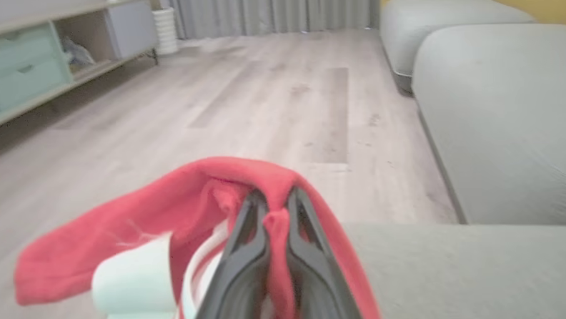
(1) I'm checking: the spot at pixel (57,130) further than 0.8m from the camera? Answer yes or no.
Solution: Yes.
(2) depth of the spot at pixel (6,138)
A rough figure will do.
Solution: Looks like 1.7m.
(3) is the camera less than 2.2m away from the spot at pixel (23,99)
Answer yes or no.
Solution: Yes.
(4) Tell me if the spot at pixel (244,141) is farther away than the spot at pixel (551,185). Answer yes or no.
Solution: Yes.
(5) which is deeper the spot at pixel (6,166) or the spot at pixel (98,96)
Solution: It would be the spot at pixel (98,96).
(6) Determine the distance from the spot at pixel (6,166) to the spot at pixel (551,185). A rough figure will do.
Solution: Around 1.8m, point to point.
